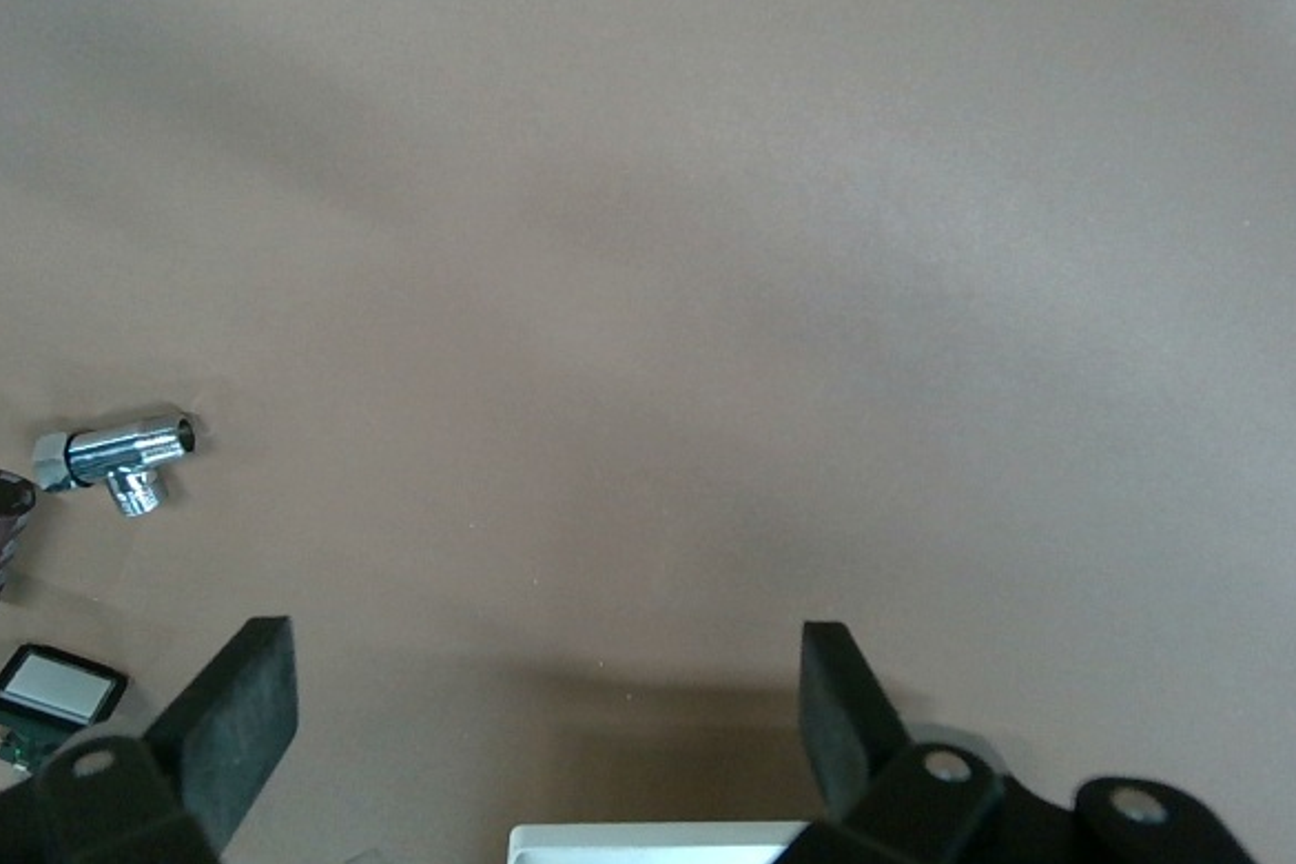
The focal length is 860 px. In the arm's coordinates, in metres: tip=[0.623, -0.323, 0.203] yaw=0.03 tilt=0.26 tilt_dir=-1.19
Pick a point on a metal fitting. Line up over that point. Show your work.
Metal fitting: at (122, 455)
Going straight down, the gripper lands at: (530, 332)
Gap right in the image ≈ -0.166 m
Gap up in the image ≈ -0.039 m
Image right, in the arm's axes = (cos(yaw), sin(yaw)) = (cos(0.03), sin(0.03)) = (1.000, 0.030)
Image up, in the arm's axes = (-sin(yaw), cos(yaw)) = (-0.030, 1.000)
Move = gap right × image right + gap up × image up = -0.166 × (1.000, 0.030) + (-0.039) × (-0.030, 1.000) = (-0.165, -0.044) m
Target = tip + move = (0.623, -0.323) + (-0.165, -0.044) = (0.458, -0.367) m
Length of the move = √((-0.165)² + (-0.044)²) = 0.171 m
Lined up to begin with (within 0.02 m)? 0.171 ≥ 0.02, so no
